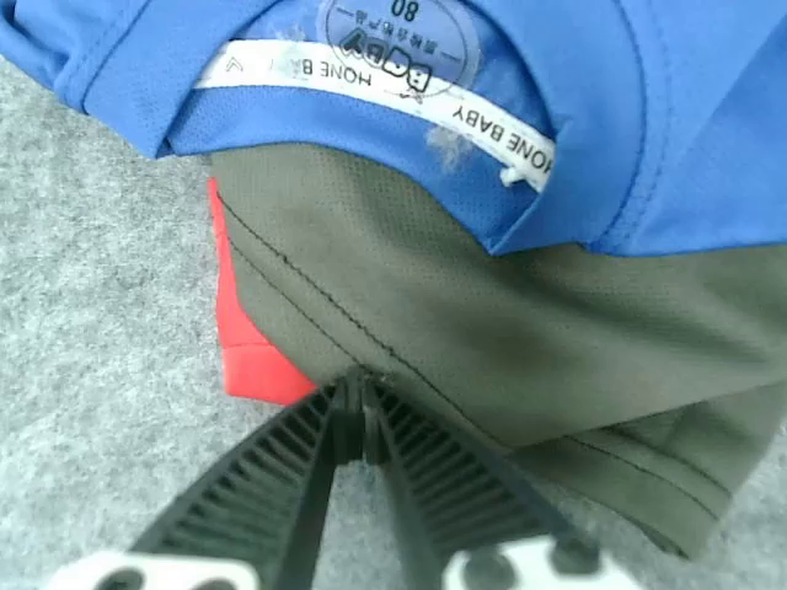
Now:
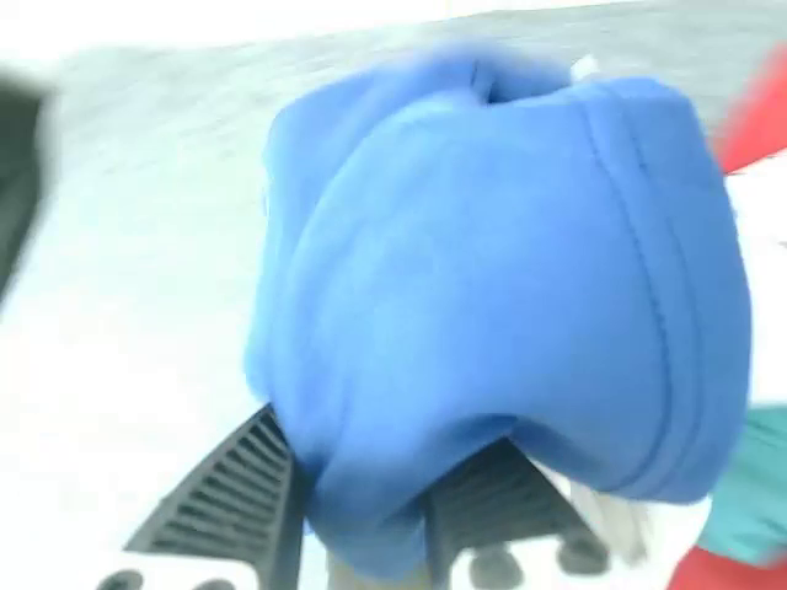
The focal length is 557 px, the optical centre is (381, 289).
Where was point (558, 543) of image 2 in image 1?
on the gripper
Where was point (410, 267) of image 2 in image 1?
out of view
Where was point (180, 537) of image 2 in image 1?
on the gripper
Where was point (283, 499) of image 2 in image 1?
on the gripper
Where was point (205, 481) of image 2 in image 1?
on the gripper
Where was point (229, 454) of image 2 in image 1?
on the gripper
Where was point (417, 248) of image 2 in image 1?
out of view
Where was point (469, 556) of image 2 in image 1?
on the gripper
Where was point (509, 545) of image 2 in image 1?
on the gripper
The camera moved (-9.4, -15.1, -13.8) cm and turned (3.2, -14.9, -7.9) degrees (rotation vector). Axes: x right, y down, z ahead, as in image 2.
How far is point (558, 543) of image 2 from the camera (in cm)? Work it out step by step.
Match in image 1: it moves with the camera, so can't triangulate
Depth ≈ 7.7 cm
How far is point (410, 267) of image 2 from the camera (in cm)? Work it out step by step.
Match in image 1: out of view, so can't triangulate
Depth ≈ 8.9 cm
